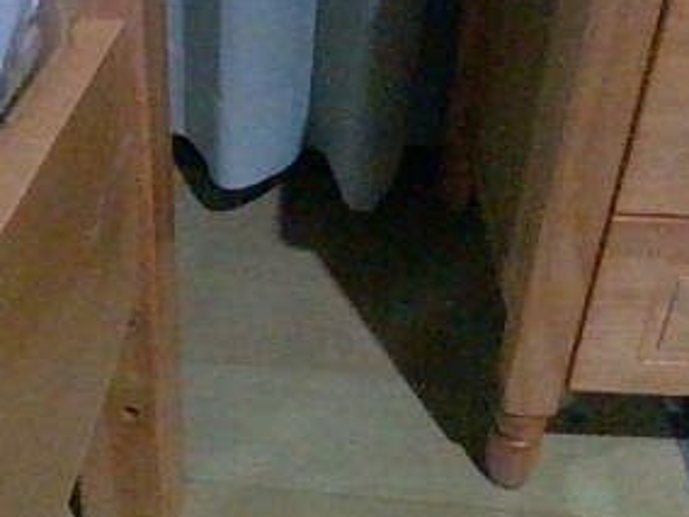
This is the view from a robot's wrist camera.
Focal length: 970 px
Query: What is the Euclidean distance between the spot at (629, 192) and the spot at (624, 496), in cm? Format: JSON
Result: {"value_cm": 28.2}
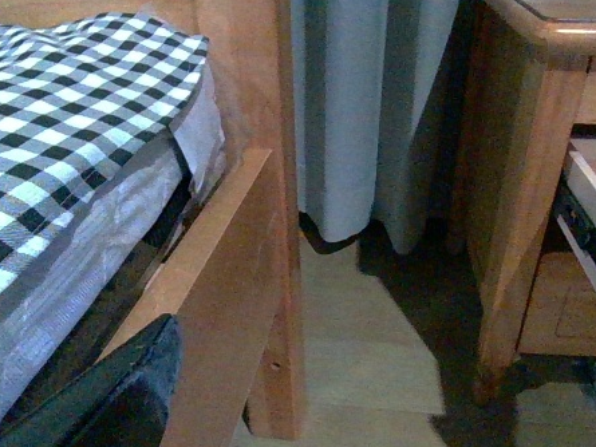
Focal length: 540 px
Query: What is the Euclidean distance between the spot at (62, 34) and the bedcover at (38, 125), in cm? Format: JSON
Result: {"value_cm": 13.7}
